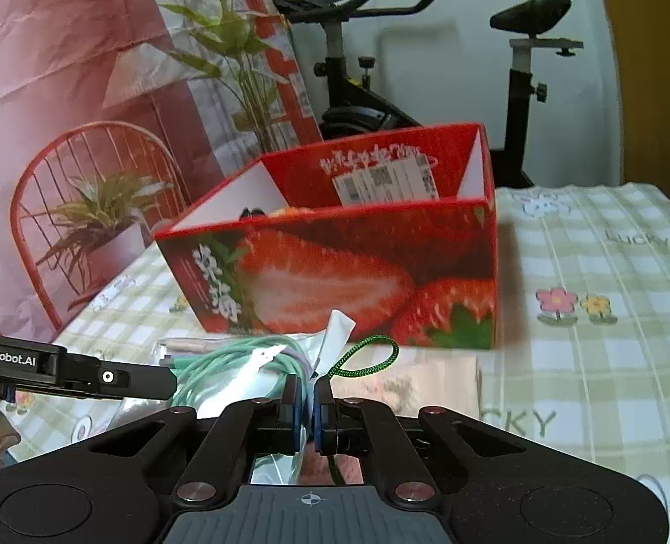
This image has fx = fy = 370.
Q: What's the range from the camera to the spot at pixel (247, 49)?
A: 88.1 cm.
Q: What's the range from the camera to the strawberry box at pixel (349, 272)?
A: 27.9 cm.
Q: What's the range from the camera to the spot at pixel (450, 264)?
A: 24.4 cm.
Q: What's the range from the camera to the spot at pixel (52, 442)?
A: 29.6 cm.
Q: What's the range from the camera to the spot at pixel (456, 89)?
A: 116.5 cm.
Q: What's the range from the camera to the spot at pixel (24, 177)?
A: 50.9 cm.
